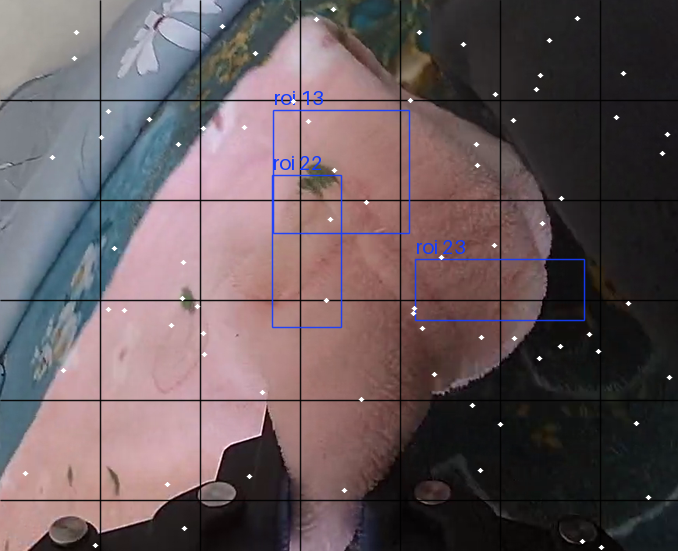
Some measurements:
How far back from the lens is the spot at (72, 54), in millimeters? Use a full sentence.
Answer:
As far as I can tell, the spot at (72, 54) is 1513 mm from the camera.
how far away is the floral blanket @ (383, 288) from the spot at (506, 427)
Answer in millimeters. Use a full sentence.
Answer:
A string stretched from the spot at (506, 427) to the floral blanket @ (383, 288) would measure 63 mm.
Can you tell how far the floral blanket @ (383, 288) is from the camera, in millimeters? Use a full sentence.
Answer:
Seen from the camera, the floral blanket @ (383, 288) lies at a depth of 101 mm.
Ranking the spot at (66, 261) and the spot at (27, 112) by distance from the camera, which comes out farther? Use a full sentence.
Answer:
In this photo, of the spot at (66, 261) and the spot at (27, 112), the more distant one is the spot at (27, 112).
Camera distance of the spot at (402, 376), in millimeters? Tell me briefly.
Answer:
The spot at (402, 376) is at a depth of 94 mm.
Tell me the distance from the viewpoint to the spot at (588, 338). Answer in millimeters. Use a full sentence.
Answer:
The spot at (588, 338) lies at roughly 122 mm from the camera.
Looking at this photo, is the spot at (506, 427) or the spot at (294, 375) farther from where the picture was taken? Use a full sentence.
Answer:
Of the spot at (506, 427) and the spot at (294, 375), the one sitting further away is the spot at (506, 427).
